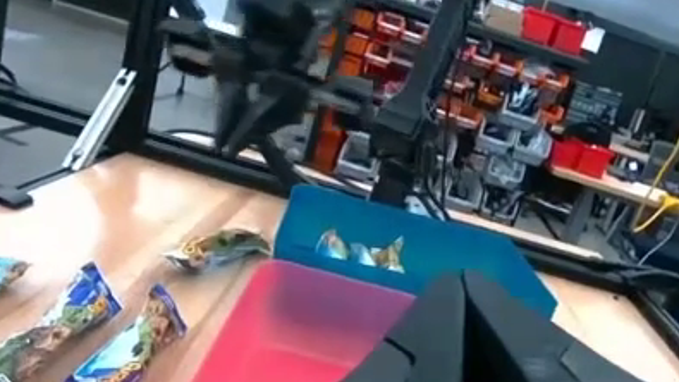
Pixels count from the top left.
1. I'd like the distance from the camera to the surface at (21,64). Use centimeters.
348.4 cm
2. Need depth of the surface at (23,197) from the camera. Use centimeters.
54.8 cm
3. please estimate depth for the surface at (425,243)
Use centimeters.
60.7 cm
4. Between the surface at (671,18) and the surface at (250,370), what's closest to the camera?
The surface at (250,370)
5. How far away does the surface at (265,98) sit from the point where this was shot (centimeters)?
45.3 cm
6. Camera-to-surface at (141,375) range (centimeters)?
35.5 cm
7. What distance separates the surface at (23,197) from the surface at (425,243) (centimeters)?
39.5 cm
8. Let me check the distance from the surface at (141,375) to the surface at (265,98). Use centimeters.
22.0 cm
